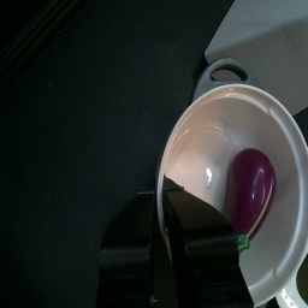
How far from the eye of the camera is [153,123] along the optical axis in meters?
0.210

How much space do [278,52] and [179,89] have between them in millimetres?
118

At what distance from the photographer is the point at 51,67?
0.706 ft

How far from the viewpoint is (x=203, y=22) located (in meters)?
0.223

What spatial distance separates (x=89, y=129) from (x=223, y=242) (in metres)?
0.174

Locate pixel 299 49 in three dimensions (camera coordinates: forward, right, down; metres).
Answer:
(0.214, 0.166, -0.091)

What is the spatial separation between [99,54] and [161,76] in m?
0.075

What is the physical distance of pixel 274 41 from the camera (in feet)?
0.708

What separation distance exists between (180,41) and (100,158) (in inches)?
5.40

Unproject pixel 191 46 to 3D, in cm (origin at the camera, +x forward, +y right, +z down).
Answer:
(22.0, 4.4, -9.6)

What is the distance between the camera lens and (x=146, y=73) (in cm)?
21.6

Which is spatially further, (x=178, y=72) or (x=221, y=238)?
(x=178, y=72)

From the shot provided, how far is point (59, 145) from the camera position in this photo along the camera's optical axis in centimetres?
20.6

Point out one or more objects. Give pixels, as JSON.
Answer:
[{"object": "pot", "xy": [202, 149]}]

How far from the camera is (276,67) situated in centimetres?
21.2

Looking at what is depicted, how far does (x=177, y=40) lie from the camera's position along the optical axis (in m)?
0.221

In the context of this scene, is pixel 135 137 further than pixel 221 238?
Yes
